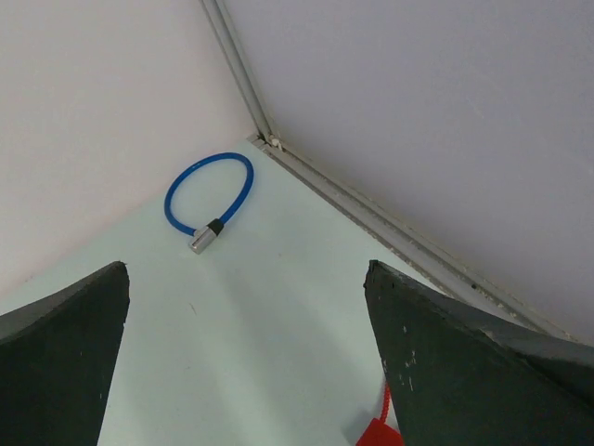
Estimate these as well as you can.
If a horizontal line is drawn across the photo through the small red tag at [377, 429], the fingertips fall above it.
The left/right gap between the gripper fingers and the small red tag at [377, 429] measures 11 centimetres right.
